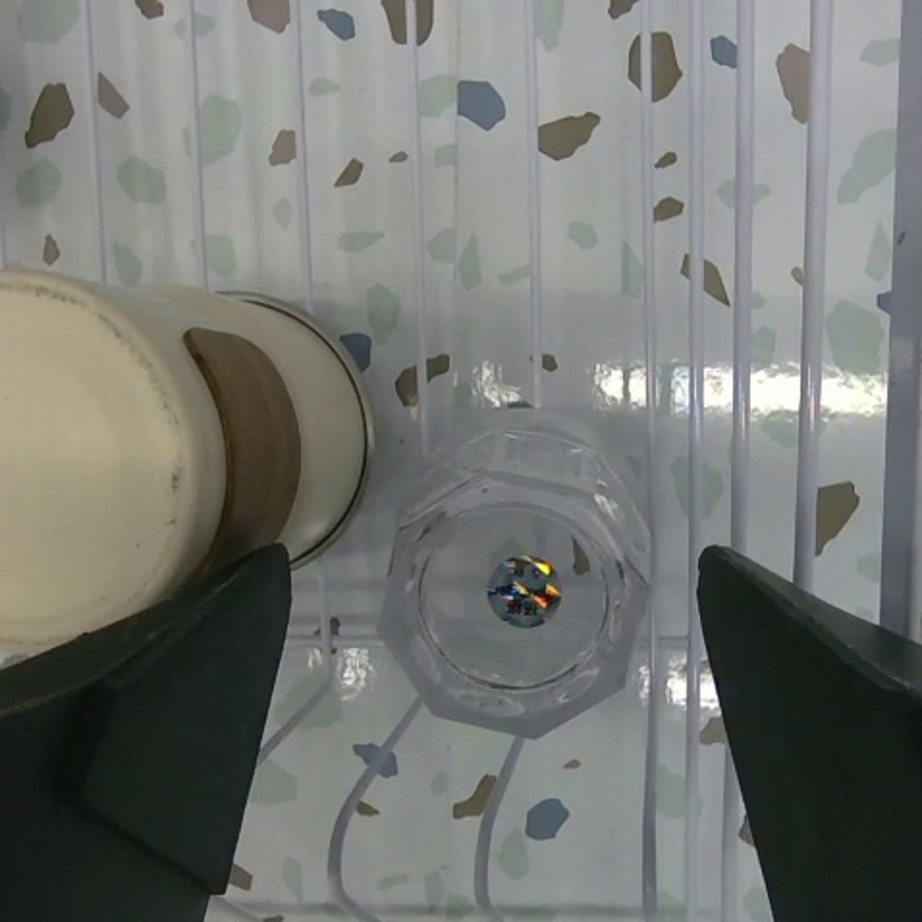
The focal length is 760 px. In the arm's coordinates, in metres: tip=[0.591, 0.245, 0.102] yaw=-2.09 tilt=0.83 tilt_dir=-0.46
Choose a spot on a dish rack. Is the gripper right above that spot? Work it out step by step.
Dish rack: pixel (473, 193)
Where the gripper would land: (510, 520)
Gap right in the picture ≈ -0.011 m
Gap up in the picture ≈ 0.095 m
Picture right, in the arm's axes = (cos(yaw), sin(yaw)) = (cos(-2.09), sin(-2.09)) = (-0.496, -0.868)
Picture up, in the arm's axes = (-sin(yaw), cos(yaw)) = (0.868, -0.496)
Move = gap right * picture right + gap up * picture up = -0.011 * (-0.496, -0.868) + 0.095 * (0.868, -0.496) = (0.088, -0.038) m
Goal = tip + move = (0.591, 0.245) + (0.088, -0.038) = (0.679, 0.207) m
Length of the move = sqrt(0.088^2 + (-0.038)^2) = 0.096 m
Lined up (within 0.02 m)? 0.096 >= 0.02, so no
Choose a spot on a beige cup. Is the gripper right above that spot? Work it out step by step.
Beige cup: pixel (83, 444)
Where the gripper would land: (510, 520)
Gap right in the picture ≈ -0.063 m
Gap up in the picture ≈ 0.024 m
Picture right, in the arm's axes = (cos(yaw), sin(yaw)) = (cos(-2.09), sin(-2.09)) = (-0.496, -0.868)
Picture up, in the arm's axes = (-sin(yaw), cos(yaw)) = (0.868, -0.496)
Move = gap right * picture right + gap up * picture up = -0.063 * (-0.496, -0.868) + 0.024 * (0.868, -0.496) = (0.052, 0.043) m
Goal = tip + move = (0.591, 0.245) + (0.052, 0.043) = (0.643, 0.288) m
Length of the move = sqrt(0.052^2 + 0.043^2) = 0.067 m
Lined up (within 0.02 m)? 0.067 >= 0.02, so no
